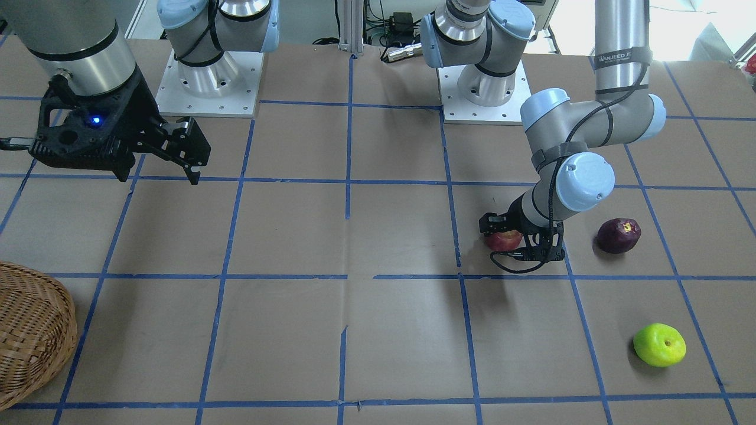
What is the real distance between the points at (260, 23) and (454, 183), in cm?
56.7
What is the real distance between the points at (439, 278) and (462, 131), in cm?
41.5
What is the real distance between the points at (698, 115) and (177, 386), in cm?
142.7
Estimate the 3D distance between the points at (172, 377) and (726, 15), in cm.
324.8
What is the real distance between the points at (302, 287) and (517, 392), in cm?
45.4
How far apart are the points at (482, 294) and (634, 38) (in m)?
0.515
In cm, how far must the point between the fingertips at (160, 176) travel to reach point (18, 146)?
18.0
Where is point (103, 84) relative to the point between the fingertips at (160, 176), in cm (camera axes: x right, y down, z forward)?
3.5, -7.0, -16.6
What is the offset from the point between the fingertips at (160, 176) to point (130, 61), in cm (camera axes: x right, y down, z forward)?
5.0, -9.7, -15.0
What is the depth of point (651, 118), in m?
0.638
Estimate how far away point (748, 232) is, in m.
0.947
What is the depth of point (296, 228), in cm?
90.5
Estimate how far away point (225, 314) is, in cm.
80.2
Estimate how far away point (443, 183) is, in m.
0.985
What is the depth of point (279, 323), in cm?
80.0
